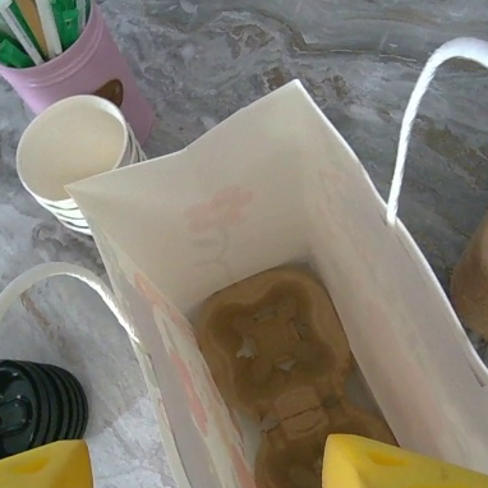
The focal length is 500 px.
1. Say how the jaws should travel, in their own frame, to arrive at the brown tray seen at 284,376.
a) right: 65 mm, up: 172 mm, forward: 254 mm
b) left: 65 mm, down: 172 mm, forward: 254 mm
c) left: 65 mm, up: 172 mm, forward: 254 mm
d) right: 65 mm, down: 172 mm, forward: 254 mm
d)
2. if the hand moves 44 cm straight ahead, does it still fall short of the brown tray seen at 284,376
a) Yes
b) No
b)
